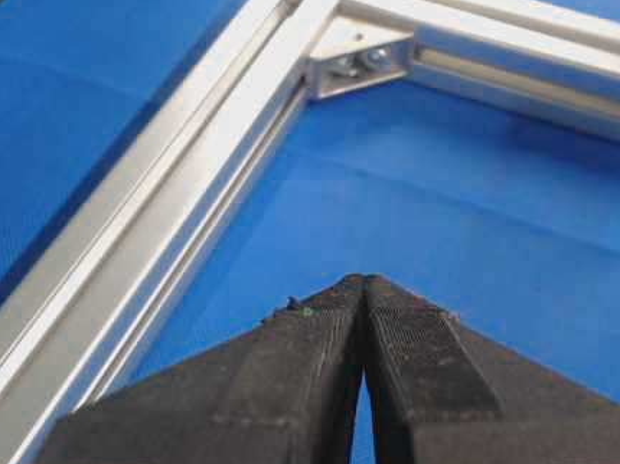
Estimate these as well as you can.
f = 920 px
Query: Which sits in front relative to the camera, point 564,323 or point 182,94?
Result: Point 564,323 is nearer.
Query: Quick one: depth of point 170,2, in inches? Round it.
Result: 16 in, roughly.
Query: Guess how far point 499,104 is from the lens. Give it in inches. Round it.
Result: 14 in or so.
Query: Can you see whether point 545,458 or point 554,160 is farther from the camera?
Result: Point 554,160, it's more distant.
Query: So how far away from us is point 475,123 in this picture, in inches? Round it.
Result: Estimated at 14 in.
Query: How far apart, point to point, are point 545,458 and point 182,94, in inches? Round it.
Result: Roughly 11 in in a straight line.
